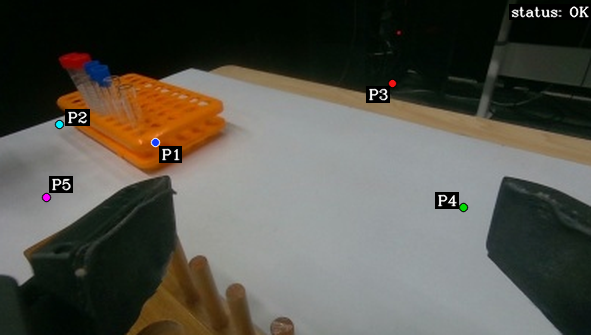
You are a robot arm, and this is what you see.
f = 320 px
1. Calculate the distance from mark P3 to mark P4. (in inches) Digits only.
74.0
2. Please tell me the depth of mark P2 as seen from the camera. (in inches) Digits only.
19.8
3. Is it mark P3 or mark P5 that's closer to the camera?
mark P5
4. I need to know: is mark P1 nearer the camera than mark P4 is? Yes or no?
no
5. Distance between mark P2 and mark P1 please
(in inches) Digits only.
10.6
